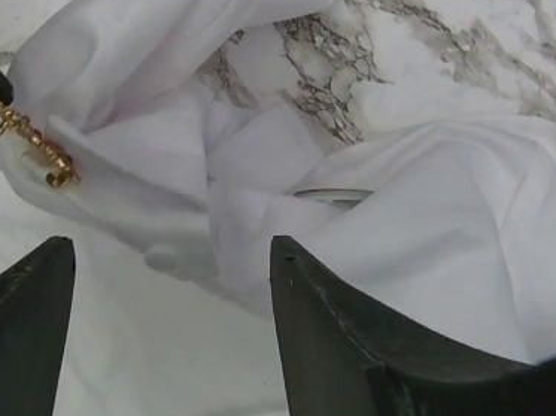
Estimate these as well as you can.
How far is the brooch at x=35, y=143 laterally from where the fingertips are? Reply in plain English.

1.5 in to the left or so.

please estimate depth for the brooch at x=35, y=143
Reply in plain English.

6.5 in or so.

Lateral offset, tool tip to the garment at x=161, y=394? Reply in plain English.

It comes to 0.5 in to the left.

How far ahead along the tool axis is the garment at x=161, y=394 from the TCP? Reply in plain English.

Looks like 1.8 in.

